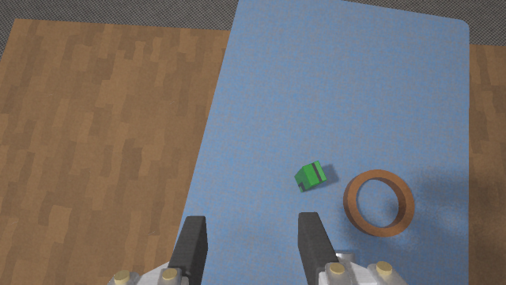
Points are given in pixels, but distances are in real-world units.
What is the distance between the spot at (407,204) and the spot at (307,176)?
~17.4 centimetres
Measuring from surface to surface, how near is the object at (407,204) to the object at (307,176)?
~4.7 centimetres
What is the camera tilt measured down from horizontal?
~74°
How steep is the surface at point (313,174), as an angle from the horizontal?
~0°
